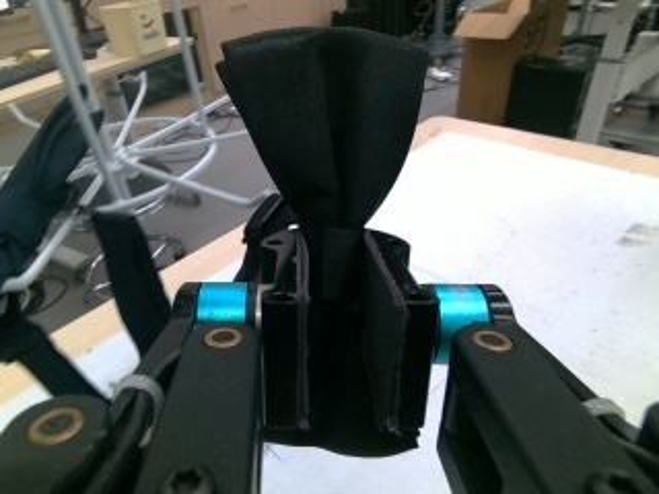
what's the real distance the folded black cloth located at x=326, y=124 to the point at x=476, y=25
2.33 m

what's the real distance the point at x=452, y=324 to the point at x=400, y=31
3.77 m

what's the real distance the point at x=653, y=143 to the point at x=542, y=33
0.70 m

what's the real distance the point at x=19, y=147 to the point at x=608, y=219
1.75 m

